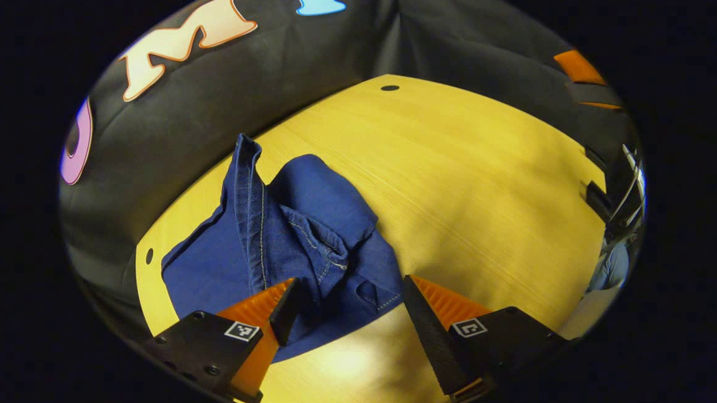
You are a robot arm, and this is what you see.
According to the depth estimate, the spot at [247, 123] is forty centimetres from the camera.
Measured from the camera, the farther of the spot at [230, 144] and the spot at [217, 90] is the spot at [230, 144].
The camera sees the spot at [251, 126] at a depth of forty-one centimetres.
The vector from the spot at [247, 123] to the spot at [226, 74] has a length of sixteen centimetres.
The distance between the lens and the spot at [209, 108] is thirty centimetres.
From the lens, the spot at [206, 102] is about twenty-eight centimetres away.
